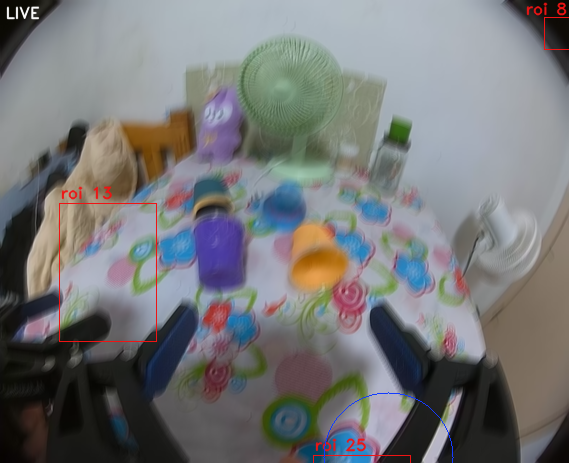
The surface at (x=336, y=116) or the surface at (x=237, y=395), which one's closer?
The surface at (x=237, y=395).
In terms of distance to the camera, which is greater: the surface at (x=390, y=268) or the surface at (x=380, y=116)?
The surface at (x=380, y=116).
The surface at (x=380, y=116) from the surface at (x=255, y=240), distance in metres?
0.502 meters.
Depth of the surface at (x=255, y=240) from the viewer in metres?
0.339 meters.
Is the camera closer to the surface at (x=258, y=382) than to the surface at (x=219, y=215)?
Yes.
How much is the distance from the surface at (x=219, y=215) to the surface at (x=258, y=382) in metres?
0.194 meters.
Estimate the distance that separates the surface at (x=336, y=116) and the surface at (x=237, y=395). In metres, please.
0.648 meters.
